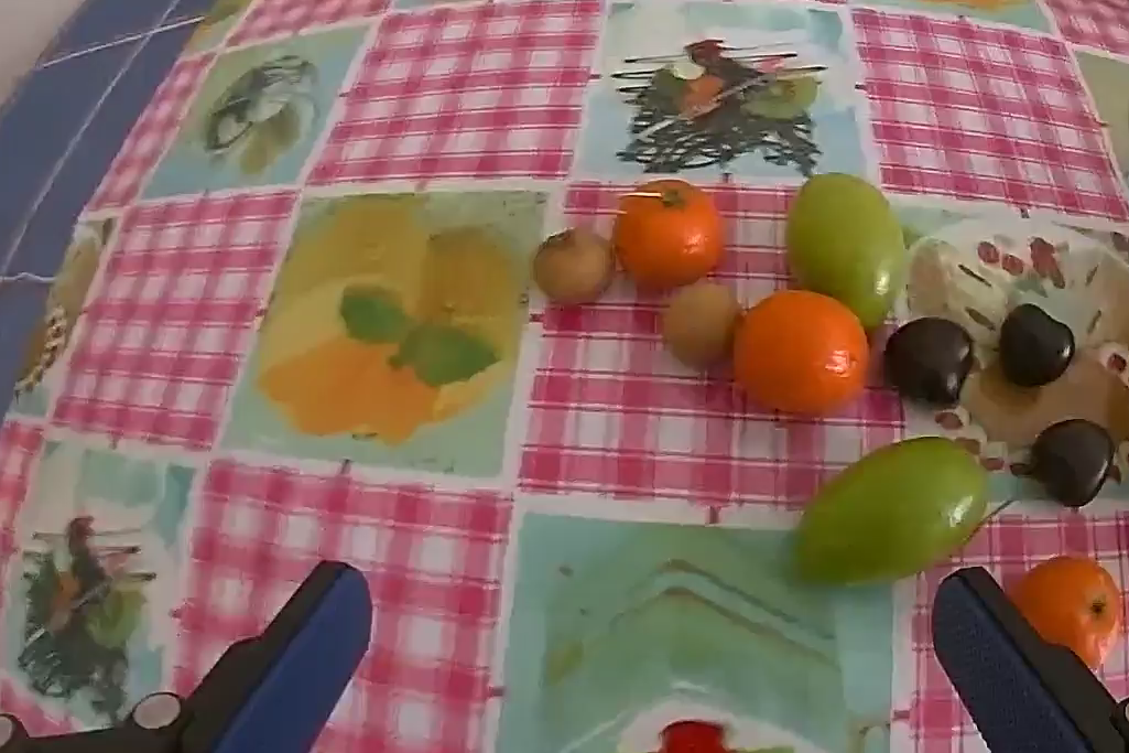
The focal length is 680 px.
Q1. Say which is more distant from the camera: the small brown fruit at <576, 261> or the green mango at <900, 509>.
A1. I'd go with the small brown fruit.

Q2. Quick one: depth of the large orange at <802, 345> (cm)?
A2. I'd estimate 18.5 cm.

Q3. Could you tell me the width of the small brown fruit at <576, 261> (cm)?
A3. Somewhere near 2.7 cm.

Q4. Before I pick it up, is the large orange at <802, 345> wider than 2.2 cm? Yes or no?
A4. Yes.

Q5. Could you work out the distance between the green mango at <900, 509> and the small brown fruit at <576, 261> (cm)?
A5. Close to 12.5 cm.

